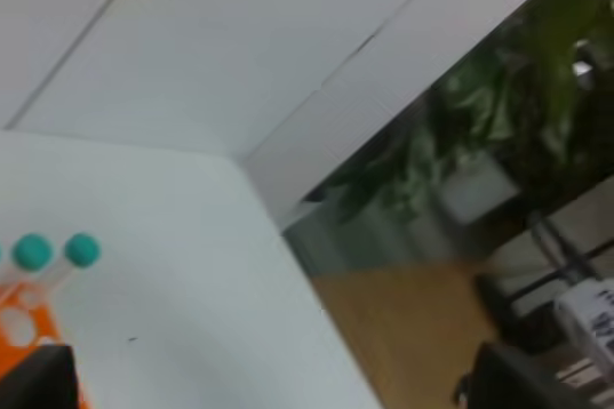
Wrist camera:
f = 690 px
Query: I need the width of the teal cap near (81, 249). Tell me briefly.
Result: 0.8 in or so.
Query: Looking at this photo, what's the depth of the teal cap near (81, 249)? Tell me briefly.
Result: 16.4 in.
